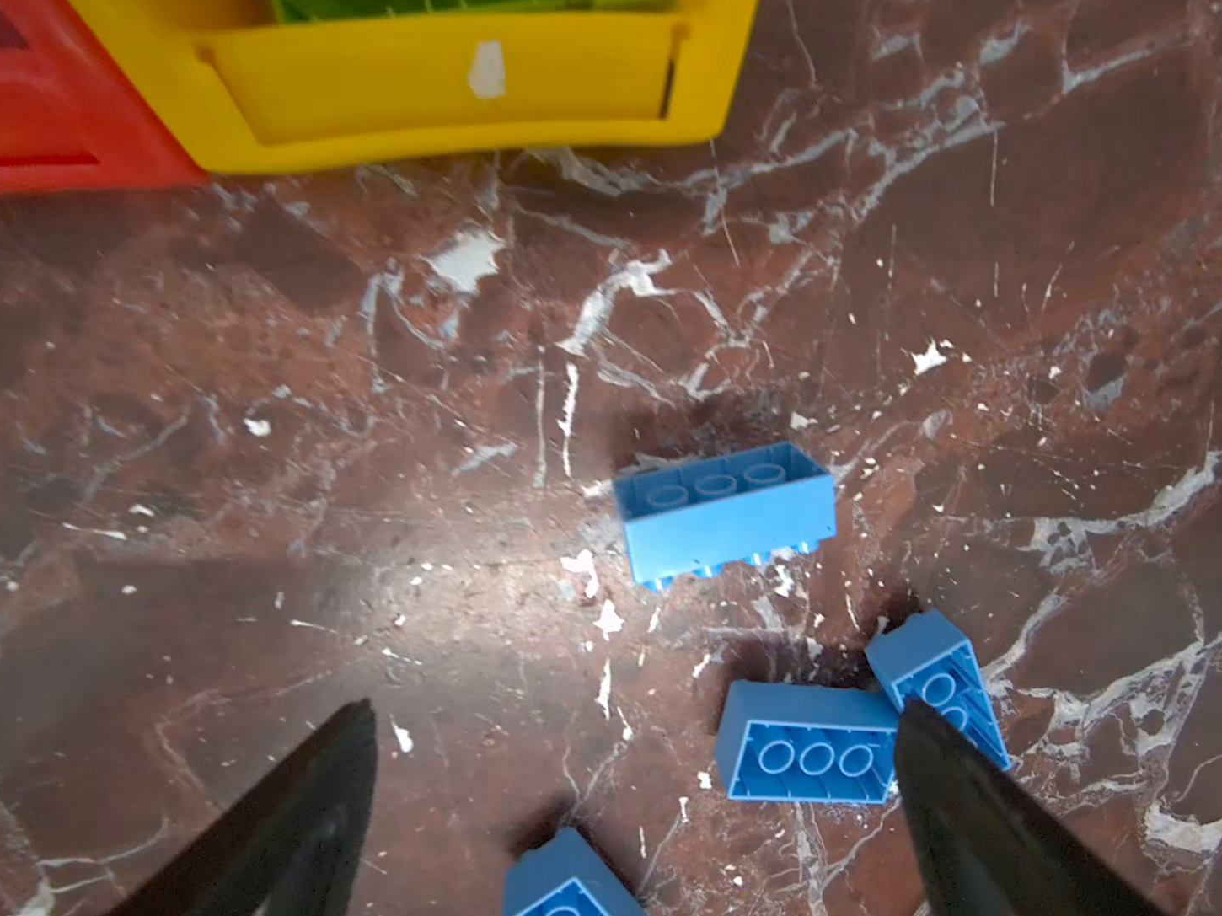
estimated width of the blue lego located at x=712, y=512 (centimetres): 3.1
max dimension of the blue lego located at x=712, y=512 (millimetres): 63
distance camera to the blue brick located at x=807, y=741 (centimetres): 20.5
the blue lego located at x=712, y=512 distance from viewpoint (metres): 0.164
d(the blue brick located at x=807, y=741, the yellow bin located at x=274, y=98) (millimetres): 236
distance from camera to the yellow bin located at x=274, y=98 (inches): 4.5
